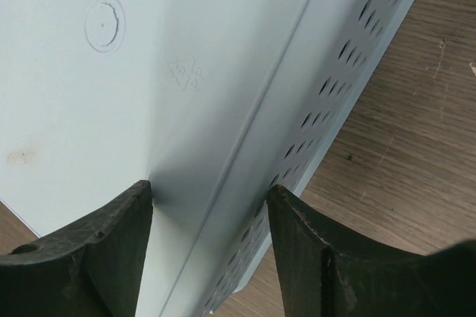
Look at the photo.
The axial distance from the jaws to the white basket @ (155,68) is 3 cm.
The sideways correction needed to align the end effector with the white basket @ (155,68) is 2 cm to the left.
